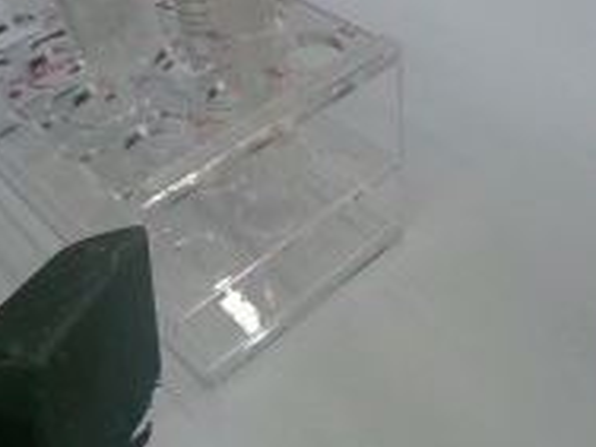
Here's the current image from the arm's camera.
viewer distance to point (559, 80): 27.2 centimeters
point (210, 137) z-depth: 15.8 centimeters
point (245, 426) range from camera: 18.7 centimeters
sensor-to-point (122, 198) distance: 15.0 centimeters
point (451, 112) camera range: 26.6 centimeters
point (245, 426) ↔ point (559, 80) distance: 18.4 centimeters
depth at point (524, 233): 22.1 centimeters
